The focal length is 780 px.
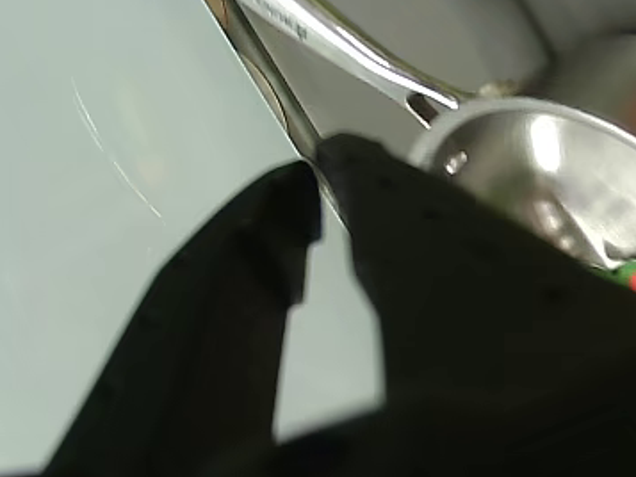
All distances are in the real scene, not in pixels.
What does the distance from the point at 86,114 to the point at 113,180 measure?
54mm

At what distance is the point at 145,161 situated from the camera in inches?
22.59

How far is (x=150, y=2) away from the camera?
573mm

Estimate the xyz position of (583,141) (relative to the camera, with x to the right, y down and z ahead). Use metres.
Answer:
(0.141, -0.053, 0.391)

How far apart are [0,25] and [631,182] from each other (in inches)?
17.24

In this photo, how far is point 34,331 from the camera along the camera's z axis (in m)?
0.524

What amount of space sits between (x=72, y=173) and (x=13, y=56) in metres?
0.100

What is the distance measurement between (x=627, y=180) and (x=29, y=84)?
408mm

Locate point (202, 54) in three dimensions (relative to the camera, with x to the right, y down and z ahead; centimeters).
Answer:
(-9.4, -14.7, 59.8)

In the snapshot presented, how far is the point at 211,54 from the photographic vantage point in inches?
23.70

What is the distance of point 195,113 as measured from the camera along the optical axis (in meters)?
0.596

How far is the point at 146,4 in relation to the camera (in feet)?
1.875

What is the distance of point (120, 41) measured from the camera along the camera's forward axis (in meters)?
0.560

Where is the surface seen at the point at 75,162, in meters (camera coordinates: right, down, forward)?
(-0.179, -0.056, 0.542)

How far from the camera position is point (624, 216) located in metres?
0.399

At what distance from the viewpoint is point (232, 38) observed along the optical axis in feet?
2.003
